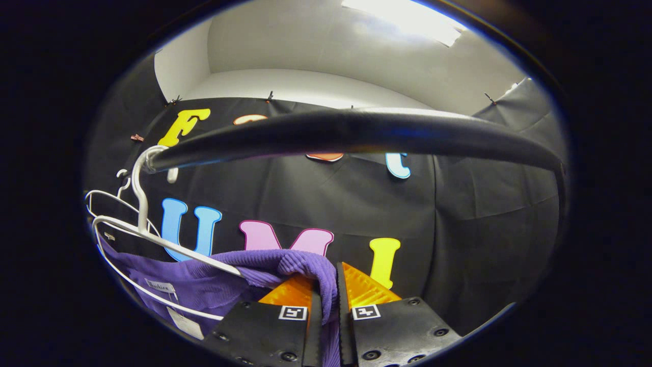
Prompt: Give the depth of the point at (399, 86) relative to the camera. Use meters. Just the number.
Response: 1.603

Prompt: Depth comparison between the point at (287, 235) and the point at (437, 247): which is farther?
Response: point at (437, 247)

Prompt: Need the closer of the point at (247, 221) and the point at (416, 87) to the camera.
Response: point at (247, 221)

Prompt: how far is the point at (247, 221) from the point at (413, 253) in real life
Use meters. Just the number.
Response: 0.688

